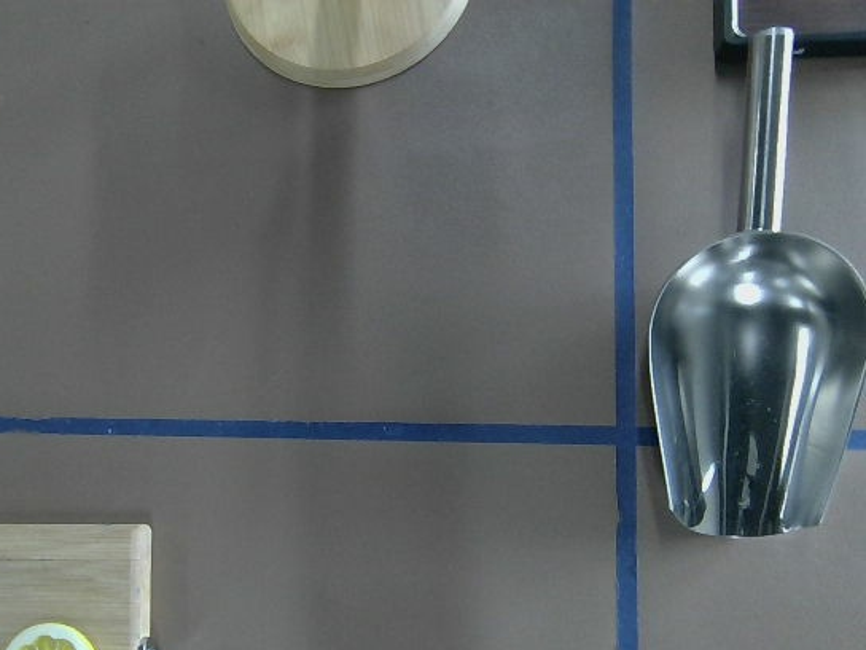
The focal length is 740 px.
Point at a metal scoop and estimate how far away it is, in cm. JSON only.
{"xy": [758, 325], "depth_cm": 35.2}
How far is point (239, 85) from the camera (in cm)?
44.5
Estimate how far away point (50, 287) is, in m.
0.449
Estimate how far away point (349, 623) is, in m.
0.398
